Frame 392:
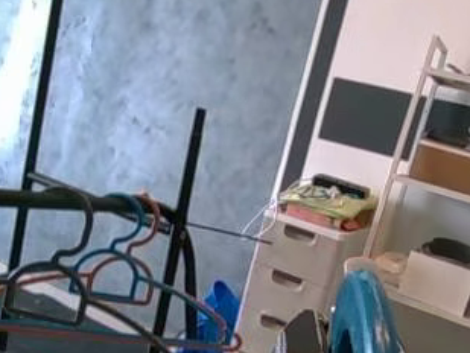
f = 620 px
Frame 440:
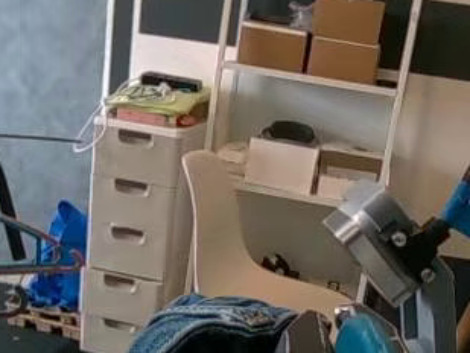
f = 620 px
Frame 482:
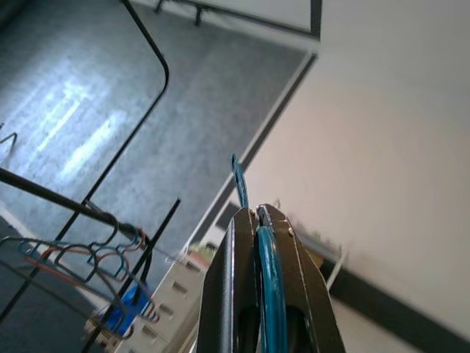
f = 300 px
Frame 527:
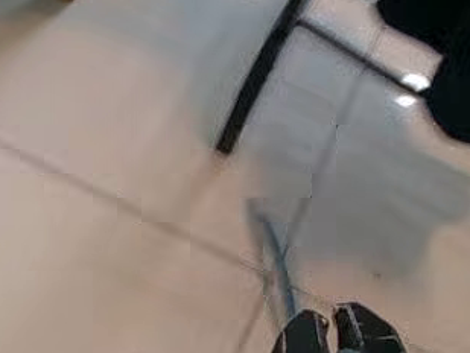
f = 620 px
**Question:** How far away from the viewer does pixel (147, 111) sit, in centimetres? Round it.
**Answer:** ~87 centimeters

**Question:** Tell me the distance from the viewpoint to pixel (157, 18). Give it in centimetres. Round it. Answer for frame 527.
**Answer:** ~93 centimeters

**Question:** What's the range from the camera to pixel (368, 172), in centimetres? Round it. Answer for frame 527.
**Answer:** ~89 centimeters

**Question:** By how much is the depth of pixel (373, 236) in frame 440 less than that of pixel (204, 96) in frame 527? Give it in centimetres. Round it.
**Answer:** 62 centimeters

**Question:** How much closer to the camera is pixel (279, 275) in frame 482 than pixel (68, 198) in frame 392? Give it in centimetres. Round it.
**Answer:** 59 centimeters

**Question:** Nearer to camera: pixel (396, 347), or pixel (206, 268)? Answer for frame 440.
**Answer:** Pixel (396, 347)

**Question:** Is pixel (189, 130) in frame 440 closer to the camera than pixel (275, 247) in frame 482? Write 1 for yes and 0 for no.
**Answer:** 0

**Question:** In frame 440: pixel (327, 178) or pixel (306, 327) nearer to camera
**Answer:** Pixel (306, 327)

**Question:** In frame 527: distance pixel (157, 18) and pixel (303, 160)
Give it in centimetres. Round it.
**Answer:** ~29 centimeters

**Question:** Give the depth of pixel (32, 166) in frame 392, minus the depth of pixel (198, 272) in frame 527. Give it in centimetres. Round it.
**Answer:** 20 centimeters

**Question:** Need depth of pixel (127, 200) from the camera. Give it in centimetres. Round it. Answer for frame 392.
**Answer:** ~74 centimeters

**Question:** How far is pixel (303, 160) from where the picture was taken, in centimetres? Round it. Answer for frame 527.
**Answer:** ~88 centimeters

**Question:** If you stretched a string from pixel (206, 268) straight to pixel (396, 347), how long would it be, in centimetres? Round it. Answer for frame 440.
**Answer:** ~122 centimeters

